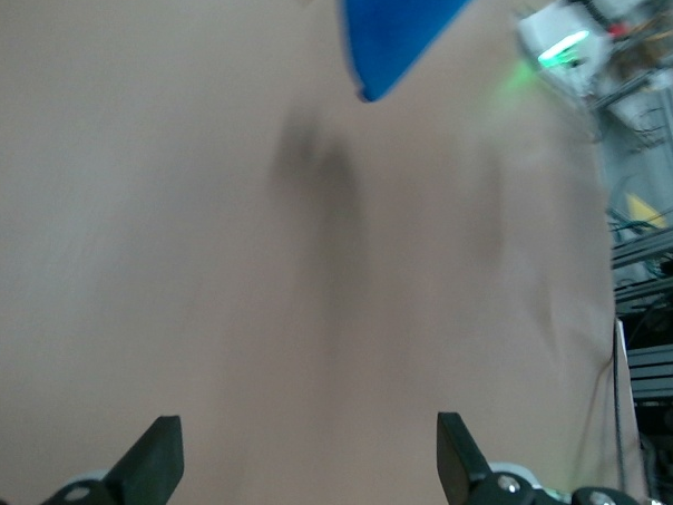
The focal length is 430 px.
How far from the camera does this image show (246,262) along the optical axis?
0.431 meters

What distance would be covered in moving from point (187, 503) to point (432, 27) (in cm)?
46.6

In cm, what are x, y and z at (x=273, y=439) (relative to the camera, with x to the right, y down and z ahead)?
(-5.6, 16.7, 38.2)

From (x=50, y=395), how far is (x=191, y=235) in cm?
17.1

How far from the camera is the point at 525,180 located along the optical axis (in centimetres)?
76.9

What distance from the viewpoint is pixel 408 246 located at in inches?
21.91

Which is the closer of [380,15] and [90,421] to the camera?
[90,421]

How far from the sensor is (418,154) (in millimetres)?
634

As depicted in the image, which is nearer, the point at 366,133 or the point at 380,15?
the point at 380,15

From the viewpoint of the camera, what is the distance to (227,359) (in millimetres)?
388

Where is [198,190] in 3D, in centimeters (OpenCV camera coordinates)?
(-13.8, -6.2, 43.3)

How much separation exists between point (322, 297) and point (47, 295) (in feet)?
0.810

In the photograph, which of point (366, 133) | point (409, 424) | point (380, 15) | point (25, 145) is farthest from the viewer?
point (366, 133)

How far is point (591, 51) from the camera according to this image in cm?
93.4

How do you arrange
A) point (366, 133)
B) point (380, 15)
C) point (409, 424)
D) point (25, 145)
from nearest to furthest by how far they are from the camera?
point (25, 145) < point (380, 15) < point (409, 424) < point (366, 133)

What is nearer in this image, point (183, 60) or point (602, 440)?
point (183, 60)

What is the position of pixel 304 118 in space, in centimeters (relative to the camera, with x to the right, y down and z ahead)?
(-4.0, -16.7, 54.1)

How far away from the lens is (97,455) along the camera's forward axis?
0.313m

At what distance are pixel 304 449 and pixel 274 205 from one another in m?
0.249

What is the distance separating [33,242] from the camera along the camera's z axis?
342 millimetres

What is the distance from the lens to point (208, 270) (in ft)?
1.340

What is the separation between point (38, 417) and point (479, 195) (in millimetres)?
610

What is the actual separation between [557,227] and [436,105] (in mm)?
311
